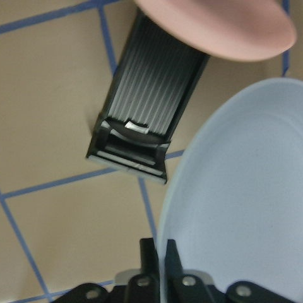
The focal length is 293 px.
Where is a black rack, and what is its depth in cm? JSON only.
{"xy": [148, 120], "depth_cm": 41.7}
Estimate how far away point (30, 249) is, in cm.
53.2
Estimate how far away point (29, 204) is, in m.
0.493
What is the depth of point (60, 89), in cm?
41.4
